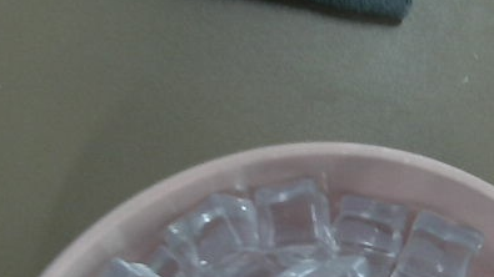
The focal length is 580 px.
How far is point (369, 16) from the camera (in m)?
0.274
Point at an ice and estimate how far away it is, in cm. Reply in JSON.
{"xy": [440, 248], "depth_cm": 19.2}
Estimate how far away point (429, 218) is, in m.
0.186
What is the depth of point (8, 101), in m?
0.246
